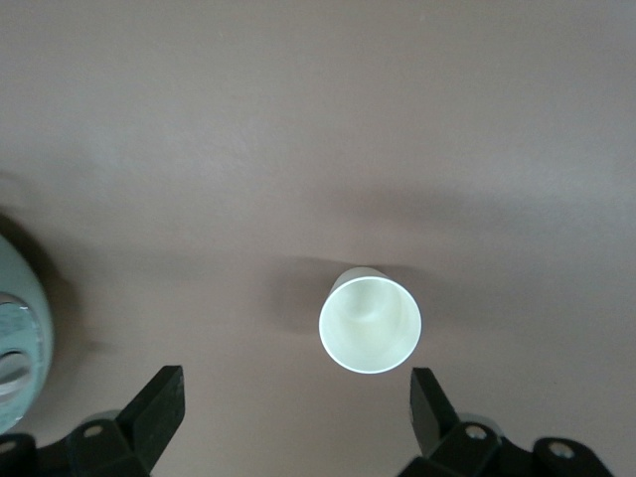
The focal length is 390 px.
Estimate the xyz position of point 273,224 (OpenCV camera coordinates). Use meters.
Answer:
(-0.045, -0.018, 0.364)

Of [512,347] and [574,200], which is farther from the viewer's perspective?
[512,347]

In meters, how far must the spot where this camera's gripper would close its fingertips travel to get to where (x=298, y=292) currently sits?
0.212

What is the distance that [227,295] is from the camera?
376 millimetres

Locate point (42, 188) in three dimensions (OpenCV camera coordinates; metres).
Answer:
(-0.263, -0.051, 0.360)

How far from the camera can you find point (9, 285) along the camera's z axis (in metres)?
0.317

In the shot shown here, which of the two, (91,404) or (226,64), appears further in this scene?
(91,404)

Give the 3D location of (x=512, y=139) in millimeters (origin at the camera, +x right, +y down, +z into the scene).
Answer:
(175, -95, 351)

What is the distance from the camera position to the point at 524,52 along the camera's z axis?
1.112ft

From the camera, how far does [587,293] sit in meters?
0.373

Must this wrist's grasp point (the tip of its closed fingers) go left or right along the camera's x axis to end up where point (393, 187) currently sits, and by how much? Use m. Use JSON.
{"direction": "right", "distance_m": 0.077}

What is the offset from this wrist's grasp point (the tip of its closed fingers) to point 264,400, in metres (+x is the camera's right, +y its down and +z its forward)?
(-0.047, 0.100, 0.229)

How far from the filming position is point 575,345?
38.2 cm

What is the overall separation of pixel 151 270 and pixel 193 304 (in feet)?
0.169

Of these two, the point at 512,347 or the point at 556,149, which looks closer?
the point at 556,149

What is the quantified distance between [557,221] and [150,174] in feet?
1.266

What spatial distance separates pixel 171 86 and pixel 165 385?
0.295 metres

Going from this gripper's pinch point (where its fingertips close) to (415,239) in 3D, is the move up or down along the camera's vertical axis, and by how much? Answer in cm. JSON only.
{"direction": "up", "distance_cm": 6.5}

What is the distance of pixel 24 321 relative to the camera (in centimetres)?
31.6

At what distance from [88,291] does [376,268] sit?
28.2 cm

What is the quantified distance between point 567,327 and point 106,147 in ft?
1.562

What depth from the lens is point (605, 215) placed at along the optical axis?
0.361 meters

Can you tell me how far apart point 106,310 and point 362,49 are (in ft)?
1.137

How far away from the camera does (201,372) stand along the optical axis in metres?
0.389

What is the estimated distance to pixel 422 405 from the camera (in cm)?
13.1
